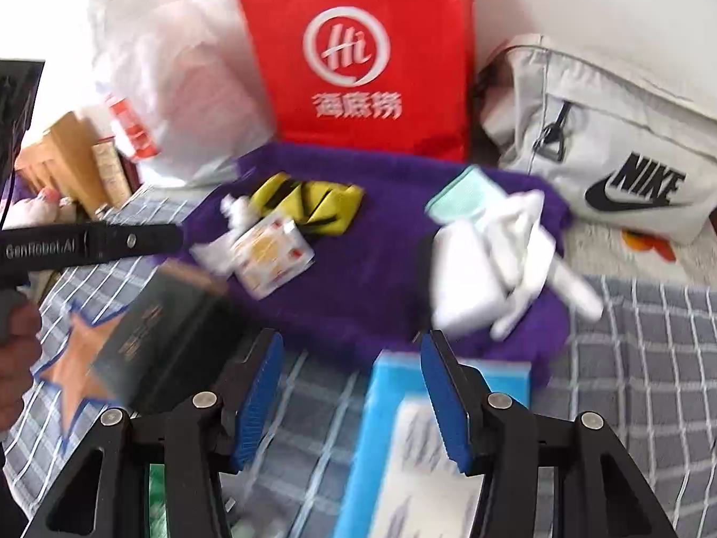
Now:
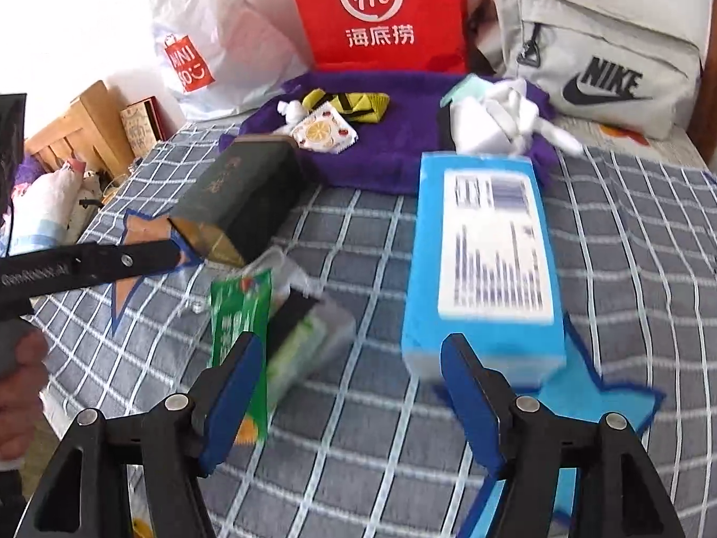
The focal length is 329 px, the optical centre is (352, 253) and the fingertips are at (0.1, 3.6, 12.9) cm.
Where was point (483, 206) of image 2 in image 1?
[439, 468]
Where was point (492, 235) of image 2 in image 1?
[441, 511]
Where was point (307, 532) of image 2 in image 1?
out of view
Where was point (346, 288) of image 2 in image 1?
[278, 490]
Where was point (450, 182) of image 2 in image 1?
[404, 425]
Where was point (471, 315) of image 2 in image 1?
out of view
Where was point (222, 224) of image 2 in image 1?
[134, 405]
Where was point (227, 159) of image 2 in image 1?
[147, 304]
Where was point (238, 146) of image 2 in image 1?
[161, 284]
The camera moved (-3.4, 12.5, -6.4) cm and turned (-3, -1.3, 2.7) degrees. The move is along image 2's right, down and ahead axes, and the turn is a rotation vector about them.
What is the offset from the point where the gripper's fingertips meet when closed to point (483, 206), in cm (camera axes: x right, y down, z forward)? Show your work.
In image 1: (439, 468)
Lens distortion: too large to triangulate
Depth by eye ~ 19.8 cm
Right of the camera ~ 8.4 cm
Down from the camera ~ -3.0 cm
From the fingertips = (right, down, depth) - fingertips = (8.4, -3.0, 19.8) - (0.1, 3.6, 12.9) = (8.3, -6.6, 6.9) cm
Is that point where the fingertips would close? no
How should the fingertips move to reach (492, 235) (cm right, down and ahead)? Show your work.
In image 1: (441, 511)
Lens distortion: too large to triangulate
Depth by eye ~ 18.3 cm
Right of the camera ~ 8.4 cm
Down from the camera ~ -1.1 cm
From the fingertips = (right, down, depth) - fingertips = (8.4, -1.1, 18.3) - (0.1, 3.6, 12.9) = (8.3, -4.7, 5.4) cm
Is that point where the fingertips would close? no
